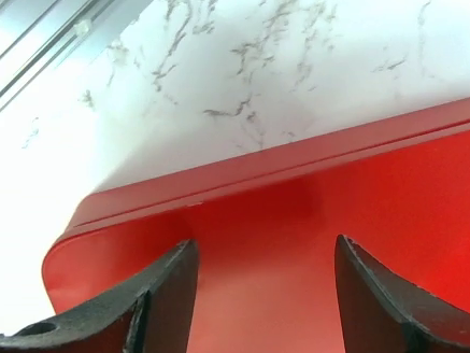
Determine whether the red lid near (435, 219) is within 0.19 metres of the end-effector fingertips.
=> Yes
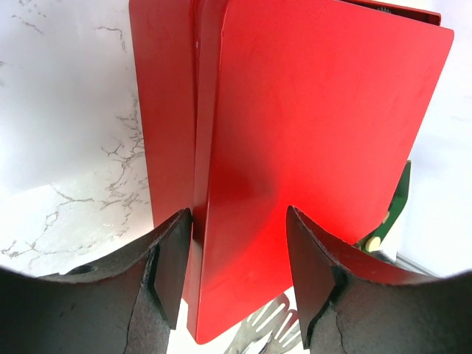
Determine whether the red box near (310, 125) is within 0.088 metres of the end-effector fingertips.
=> Yes
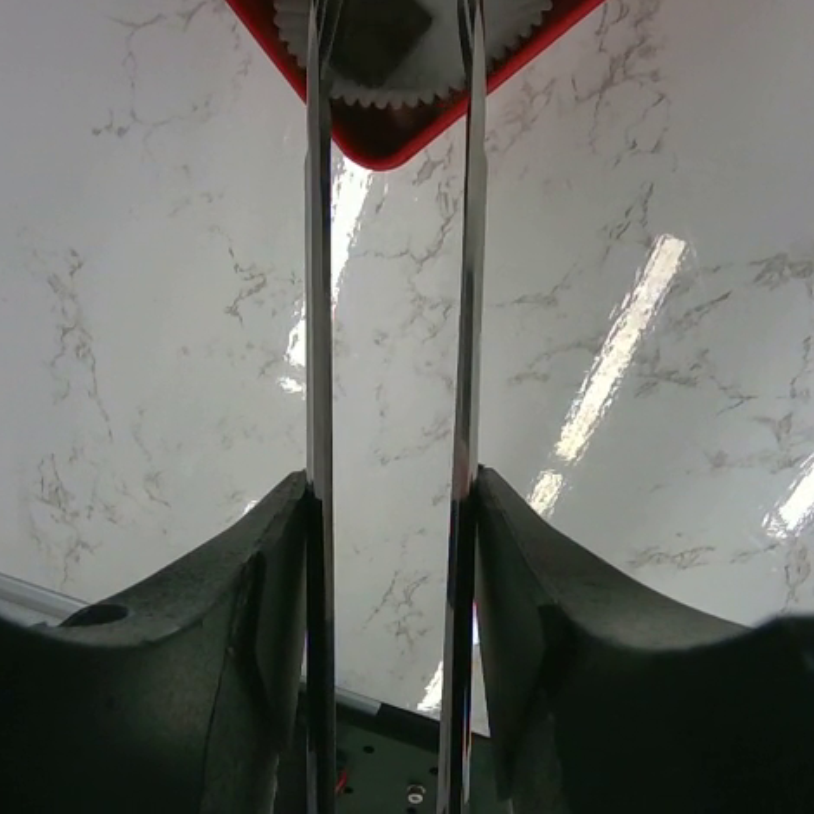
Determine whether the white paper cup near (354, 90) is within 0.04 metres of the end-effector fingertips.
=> No
